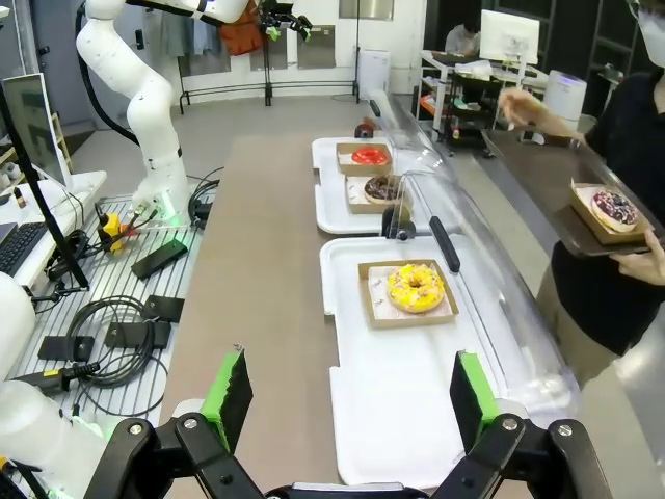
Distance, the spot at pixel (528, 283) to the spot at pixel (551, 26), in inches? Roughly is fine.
about 112 in

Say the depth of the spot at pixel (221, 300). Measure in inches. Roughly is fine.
about 24 in

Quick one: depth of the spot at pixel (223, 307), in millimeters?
about 611 mm

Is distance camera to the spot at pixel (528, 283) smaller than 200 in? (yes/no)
yes

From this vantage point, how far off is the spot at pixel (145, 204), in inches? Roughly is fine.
about 39 in

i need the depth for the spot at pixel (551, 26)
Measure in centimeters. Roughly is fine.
about 279 cm

